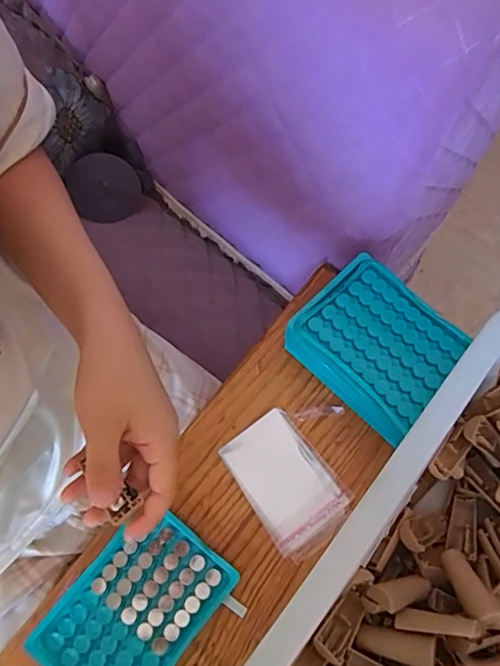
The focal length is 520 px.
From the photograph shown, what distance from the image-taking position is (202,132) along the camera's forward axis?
0.492 m

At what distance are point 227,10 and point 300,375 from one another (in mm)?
288

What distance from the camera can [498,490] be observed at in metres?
0.370

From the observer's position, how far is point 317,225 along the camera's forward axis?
468mm

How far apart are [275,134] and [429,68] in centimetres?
14.6

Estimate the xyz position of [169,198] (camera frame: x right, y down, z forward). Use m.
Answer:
(-0.097, -0.162, 0.624)

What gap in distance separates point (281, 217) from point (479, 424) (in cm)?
25.3

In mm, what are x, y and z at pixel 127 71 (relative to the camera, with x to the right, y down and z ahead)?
(-120, -257, 510)

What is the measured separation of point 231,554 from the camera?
1.319 feet

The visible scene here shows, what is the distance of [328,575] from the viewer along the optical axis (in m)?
0.286

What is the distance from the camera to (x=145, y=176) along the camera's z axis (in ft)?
2.065

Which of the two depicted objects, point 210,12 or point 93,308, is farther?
point 210,12

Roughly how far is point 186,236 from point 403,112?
332 mm

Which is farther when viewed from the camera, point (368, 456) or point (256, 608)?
point (368, 456)

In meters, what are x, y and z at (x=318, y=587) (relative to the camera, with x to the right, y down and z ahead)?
(0.037, 0.139, 0.283)

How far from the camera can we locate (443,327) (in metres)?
0.405

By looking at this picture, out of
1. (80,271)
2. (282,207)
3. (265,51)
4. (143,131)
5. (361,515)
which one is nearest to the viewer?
(361,515)

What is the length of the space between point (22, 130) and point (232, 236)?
27.5 centimetres

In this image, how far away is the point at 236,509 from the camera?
413 mm

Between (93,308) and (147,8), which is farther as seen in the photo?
(147,8)

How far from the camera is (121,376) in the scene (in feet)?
1.011

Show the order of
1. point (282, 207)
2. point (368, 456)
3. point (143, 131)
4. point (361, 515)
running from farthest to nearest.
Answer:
point (143, 131), point (282, 207), point (368, 456), point (361, 515)

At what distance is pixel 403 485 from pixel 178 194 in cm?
43.1
